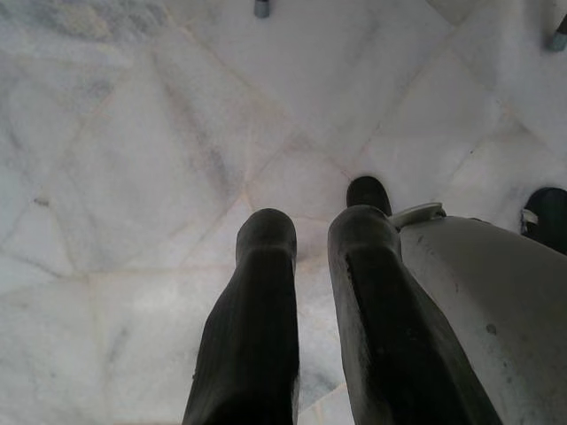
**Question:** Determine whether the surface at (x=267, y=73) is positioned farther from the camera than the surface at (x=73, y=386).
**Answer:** no

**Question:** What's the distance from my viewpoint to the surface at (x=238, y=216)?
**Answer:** 59.8 cm, roughly.

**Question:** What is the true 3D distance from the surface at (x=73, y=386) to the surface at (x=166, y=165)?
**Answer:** About 45.8 cm apart.

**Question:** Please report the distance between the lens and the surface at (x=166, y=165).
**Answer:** That's 60.3 cm.

